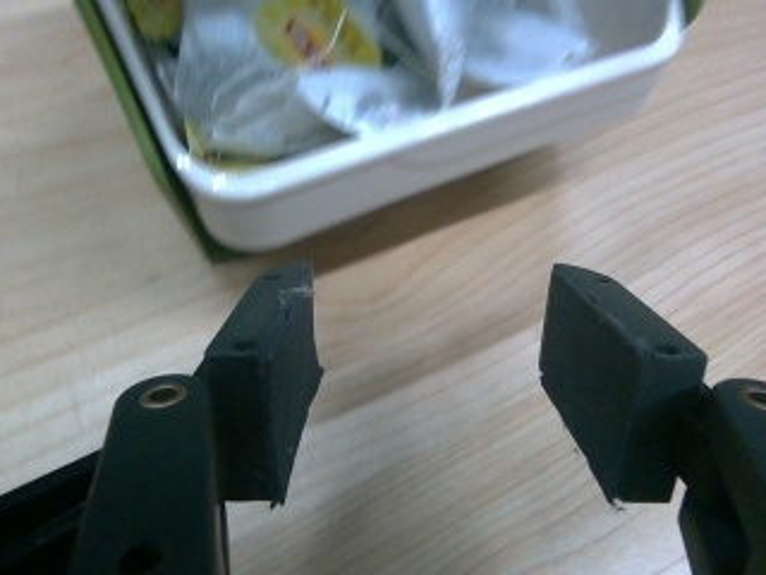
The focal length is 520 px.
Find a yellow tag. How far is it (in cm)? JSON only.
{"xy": [309, 29], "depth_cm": 13.4}
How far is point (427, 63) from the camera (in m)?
0.13
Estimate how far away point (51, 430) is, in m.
0.14
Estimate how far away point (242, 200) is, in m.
0.11
